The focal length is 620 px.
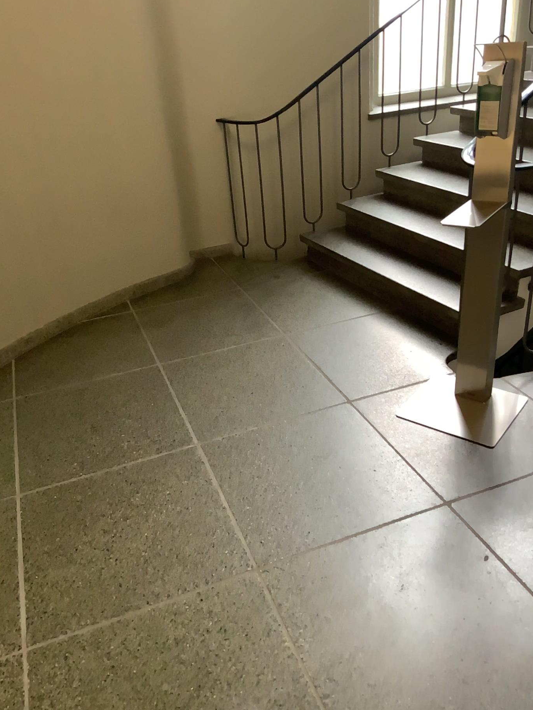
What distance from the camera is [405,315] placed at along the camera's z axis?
3.39m

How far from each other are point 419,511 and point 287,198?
282 cm

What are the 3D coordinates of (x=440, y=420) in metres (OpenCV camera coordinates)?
(0.70, 0.26, 2.49)

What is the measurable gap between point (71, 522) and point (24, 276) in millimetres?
1579

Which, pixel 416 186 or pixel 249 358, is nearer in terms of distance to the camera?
pixel 249 358

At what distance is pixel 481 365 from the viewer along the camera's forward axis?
2576mm

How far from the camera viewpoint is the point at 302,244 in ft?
14.6

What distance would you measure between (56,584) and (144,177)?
2532 mm

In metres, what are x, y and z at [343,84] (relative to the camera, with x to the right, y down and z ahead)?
(0.53, -1.85, 4.21)

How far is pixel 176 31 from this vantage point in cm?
372

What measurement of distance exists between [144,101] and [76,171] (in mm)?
598

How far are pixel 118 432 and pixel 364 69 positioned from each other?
3215 millimetres

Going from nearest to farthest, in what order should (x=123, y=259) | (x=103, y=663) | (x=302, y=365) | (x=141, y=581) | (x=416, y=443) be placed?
(x=103, y=663) < (x=141, y=581) < (x=416, y=443) < (x=302, y=365) < (x=123, y=259)

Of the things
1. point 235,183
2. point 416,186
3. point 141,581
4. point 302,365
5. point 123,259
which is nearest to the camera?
point 141,581

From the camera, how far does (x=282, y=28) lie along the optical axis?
13.0 feet

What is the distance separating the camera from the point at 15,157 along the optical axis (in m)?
3.03

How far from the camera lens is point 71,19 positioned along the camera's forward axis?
122 inches

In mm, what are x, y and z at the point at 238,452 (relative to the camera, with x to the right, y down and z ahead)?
(-109, 378, 2414)

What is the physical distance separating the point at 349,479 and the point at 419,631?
25.2 inches

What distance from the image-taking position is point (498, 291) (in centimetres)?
253

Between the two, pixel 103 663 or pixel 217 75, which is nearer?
pixel 103 663

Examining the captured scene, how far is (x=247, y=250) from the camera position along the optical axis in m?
4.46
